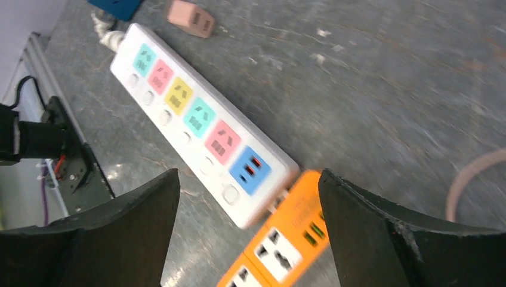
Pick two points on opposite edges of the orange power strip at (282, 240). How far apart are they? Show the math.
Actual span ~ 4.9 cm
Opposite edges: (263, 225), (311, 262)
Span in the image = sqrt((311 - 263)**2 + (262 - 225)**2) = 61 px
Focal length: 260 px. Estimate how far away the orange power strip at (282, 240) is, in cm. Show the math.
Depth = focal length * actual span / span in the image = 260 * 4.9 / 61 = 20.9 cm
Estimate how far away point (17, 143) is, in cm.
38.8
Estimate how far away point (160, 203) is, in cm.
11.6
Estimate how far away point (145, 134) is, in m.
0.36
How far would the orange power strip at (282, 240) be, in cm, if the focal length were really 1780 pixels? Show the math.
Depth = focal length * actual span / span in the image = 1780 * 4.9 / 61 = 143.0 cm
